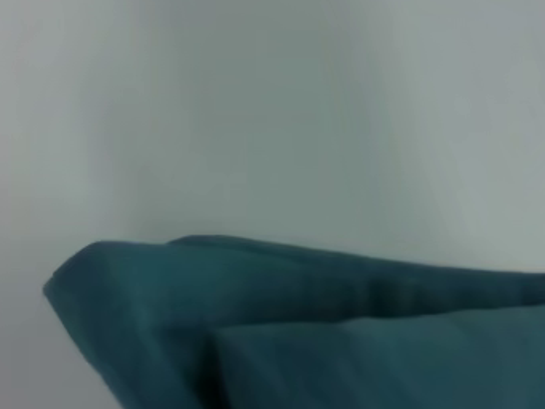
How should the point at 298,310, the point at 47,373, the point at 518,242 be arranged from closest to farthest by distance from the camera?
1. the point at 47,373
2. the point at 298,310
3. the point at 518,242

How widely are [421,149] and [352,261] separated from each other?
2.76 inches

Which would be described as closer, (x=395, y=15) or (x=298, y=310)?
(x=298, y=310)

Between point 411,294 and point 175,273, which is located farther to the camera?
point 411,294

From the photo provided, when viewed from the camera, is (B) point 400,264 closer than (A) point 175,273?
No

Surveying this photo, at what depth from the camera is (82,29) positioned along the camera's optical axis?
1.193ft

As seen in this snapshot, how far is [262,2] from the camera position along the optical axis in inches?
16.12

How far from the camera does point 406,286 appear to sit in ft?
1.281

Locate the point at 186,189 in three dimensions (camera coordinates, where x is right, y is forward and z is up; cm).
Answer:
(-3.2, 36.0, 0.6)

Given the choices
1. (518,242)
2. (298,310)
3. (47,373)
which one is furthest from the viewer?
(518,242)

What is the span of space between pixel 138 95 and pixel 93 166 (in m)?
0.036

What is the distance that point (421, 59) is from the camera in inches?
17.35

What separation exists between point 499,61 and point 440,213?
0.093 metres

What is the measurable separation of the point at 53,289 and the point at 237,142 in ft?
0.328

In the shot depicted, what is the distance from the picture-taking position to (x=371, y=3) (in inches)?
17.28

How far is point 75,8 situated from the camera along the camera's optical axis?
36.5cm

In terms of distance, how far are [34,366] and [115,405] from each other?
0.099 feet

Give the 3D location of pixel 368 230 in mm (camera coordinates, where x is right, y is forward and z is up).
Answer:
(38, 393, -11)

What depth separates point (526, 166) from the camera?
44.8cm

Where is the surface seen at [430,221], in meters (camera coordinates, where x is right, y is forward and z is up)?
(0.066, 0.411, -0.007)

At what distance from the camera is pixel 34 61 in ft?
1.146

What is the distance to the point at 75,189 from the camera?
33.9cm

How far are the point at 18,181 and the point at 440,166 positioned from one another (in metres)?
0.185
